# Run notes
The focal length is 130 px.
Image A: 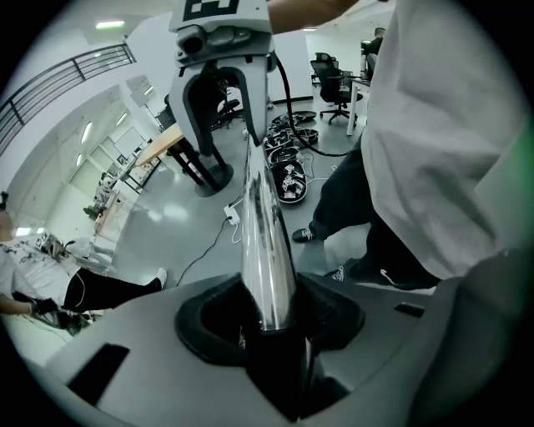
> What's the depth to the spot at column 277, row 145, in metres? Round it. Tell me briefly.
The camera is 1.4 m from the spot at column 277, row 145.
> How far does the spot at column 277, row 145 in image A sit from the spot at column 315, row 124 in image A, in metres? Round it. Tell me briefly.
They're about 1.0 m apart.
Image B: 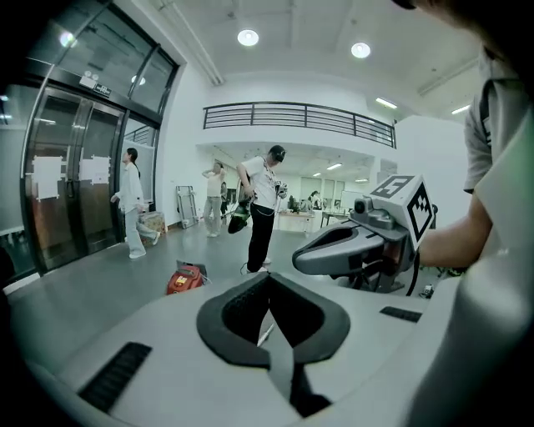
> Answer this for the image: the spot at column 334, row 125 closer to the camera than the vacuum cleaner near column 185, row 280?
nope
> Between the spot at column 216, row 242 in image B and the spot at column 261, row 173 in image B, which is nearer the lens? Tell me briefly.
The spot at column 261, row 173 in image B is the nearer one.
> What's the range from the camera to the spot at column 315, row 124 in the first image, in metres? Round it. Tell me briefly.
Estimated at 1.7 m.
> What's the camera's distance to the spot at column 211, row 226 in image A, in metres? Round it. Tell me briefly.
The depth is 1.2 m.
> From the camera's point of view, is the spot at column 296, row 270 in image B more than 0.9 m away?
yep
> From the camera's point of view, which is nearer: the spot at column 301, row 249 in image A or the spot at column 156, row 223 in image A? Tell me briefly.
The spot at column 301, row 249 in image A is closest.
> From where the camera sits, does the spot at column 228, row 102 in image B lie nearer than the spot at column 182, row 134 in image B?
nope
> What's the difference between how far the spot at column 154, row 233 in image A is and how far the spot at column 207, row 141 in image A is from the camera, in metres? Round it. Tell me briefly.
Estimated 1.2 m.
